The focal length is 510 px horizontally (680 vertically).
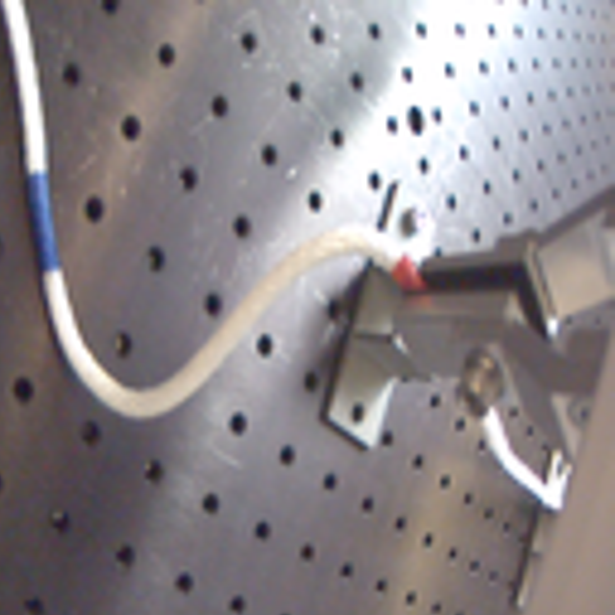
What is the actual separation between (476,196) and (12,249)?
22.7cm

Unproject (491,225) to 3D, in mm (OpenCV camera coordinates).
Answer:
(105, -35, 276)

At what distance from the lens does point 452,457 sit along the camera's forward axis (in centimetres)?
25.8

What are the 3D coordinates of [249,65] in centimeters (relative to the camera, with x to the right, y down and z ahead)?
(-2.2, -7.0, 18.5)

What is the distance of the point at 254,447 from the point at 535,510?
225 mm

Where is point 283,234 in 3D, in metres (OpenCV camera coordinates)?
(-0.009, -0.021, 0.196)

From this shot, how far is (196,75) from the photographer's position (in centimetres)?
17.3

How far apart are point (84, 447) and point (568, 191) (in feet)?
1.103

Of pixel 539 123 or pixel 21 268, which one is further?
pixel 539 123

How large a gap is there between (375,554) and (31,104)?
0.199 metres

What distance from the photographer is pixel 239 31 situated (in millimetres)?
183

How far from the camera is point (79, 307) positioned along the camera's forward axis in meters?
0.151

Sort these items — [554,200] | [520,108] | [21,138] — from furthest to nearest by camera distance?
[554,200]
[520,108]
[21,138]

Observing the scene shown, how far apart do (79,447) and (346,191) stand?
130mm

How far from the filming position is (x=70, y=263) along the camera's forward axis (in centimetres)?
14.9

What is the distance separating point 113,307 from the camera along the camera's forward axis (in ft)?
0.518

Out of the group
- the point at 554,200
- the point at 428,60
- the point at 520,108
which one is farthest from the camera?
the point at 554,200

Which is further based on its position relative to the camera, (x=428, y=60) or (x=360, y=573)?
(x=428, y=60)

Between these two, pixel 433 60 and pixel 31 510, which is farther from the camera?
pixel 433 60

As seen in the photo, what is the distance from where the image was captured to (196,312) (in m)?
0.175

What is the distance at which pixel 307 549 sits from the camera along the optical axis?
0.688 ft

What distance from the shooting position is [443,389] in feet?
0.827

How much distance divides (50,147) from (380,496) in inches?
6.90
